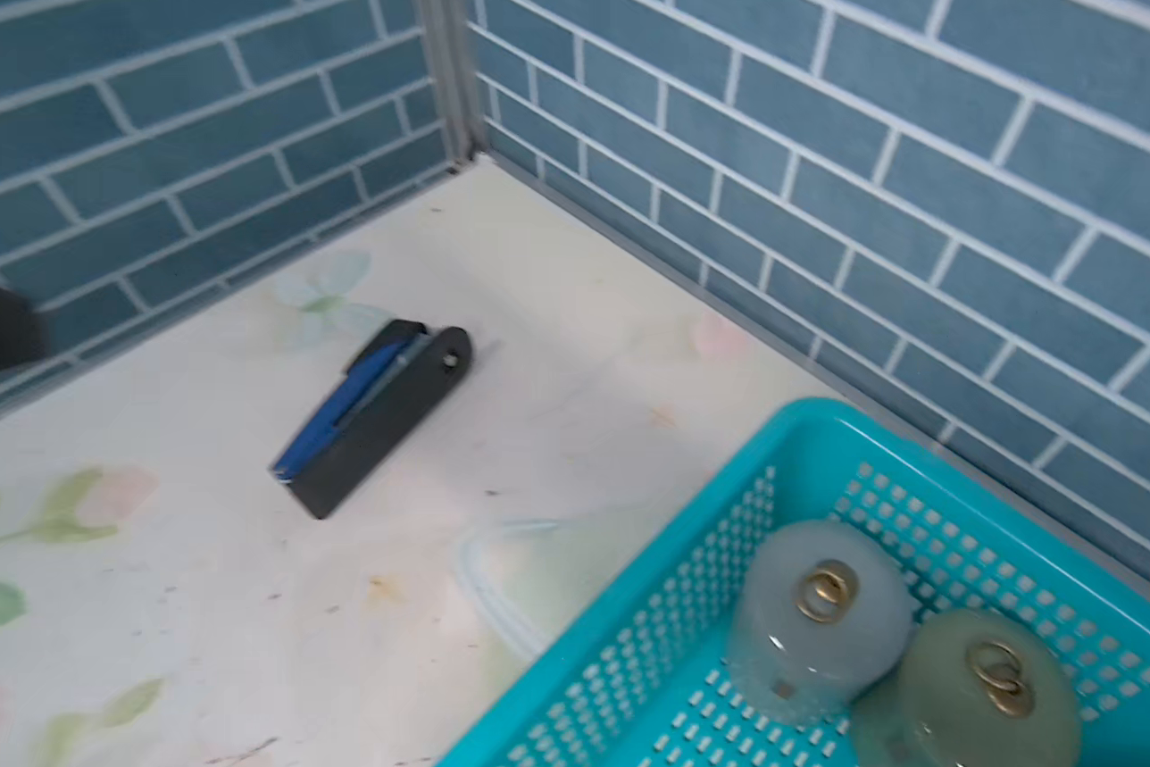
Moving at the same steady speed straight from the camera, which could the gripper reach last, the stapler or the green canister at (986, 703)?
The stapler
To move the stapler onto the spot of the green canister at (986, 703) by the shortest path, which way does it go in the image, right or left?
Right
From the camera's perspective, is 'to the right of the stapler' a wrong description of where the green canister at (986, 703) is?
No
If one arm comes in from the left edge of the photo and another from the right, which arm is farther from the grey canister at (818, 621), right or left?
Left
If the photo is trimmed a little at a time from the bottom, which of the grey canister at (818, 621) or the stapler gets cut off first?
The grey canister
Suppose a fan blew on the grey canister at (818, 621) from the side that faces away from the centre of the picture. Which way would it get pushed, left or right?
Left
